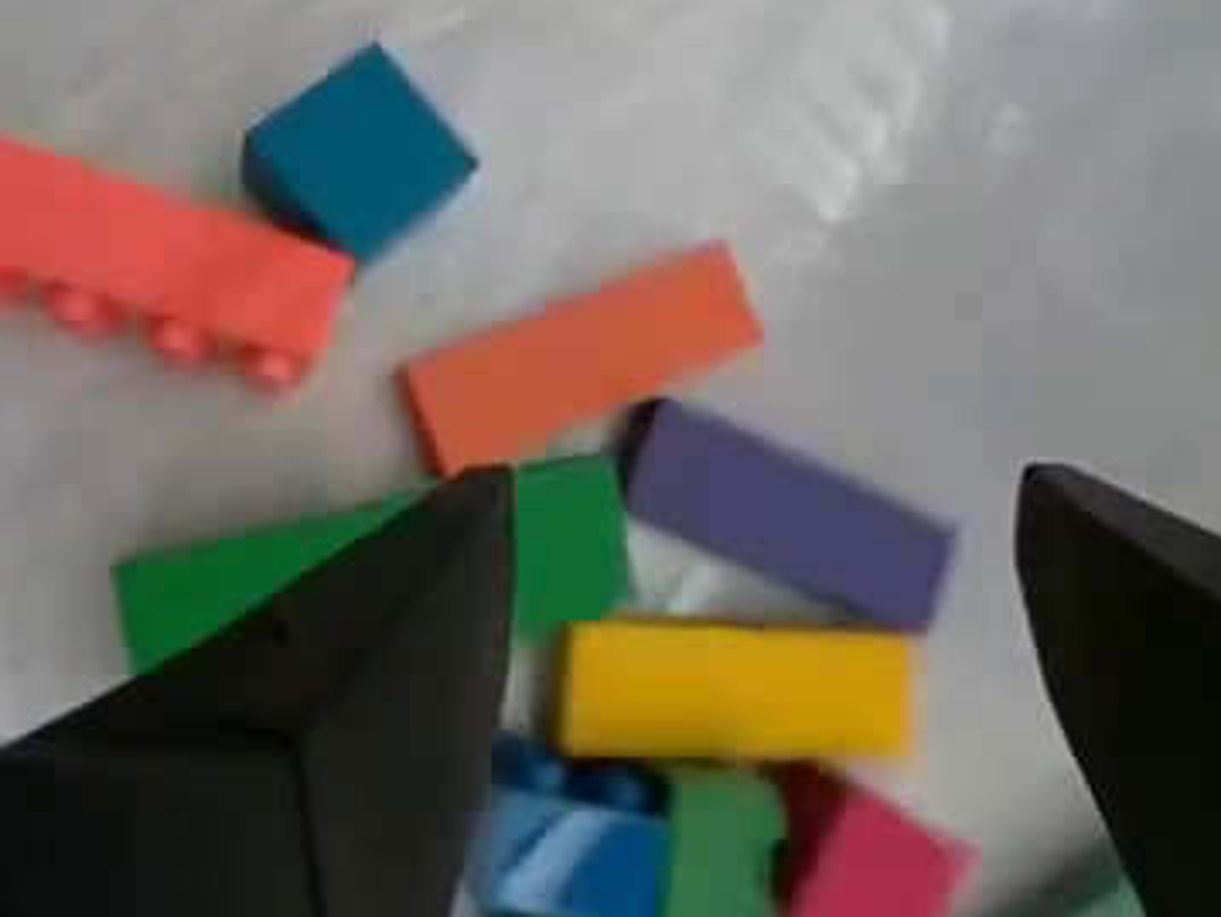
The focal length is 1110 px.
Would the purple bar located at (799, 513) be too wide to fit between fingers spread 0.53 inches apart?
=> yes
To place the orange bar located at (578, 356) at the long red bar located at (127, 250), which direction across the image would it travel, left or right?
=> left
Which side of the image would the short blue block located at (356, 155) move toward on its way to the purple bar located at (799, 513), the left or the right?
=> right
